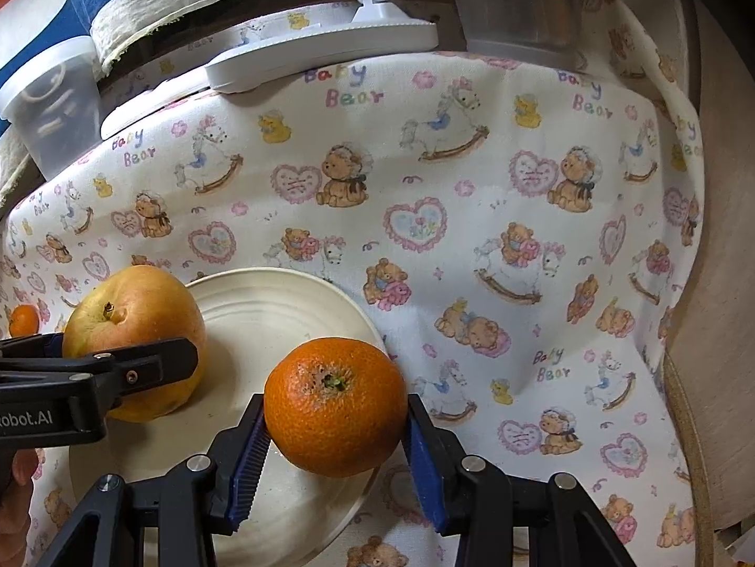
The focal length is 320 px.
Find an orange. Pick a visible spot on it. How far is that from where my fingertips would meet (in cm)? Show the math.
Where the fingertips would meet: at (338, 407), depth ≈ 12.9 cm
Orange: at (334, 398), depth ≈ 9.1 cm
Ahead = object depth − fingertip depth = 9.1 − 12.9 = -3.8 cm
Right of the fingertips ≈ -0.2 cm
Down from the fingertips ≈ -1.3 cm
Total distance = √(ahead² + right² + down²) = √((-3.8)² + (-0.2)² + (-1.3)²) = 4.0 cm
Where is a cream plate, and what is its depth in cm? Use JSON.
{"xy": [258, 313], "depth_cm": 19.9}
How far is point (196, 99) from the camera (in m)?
0.137
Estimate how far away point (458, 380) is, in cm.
17.4
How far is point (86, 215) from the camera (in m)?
0.179
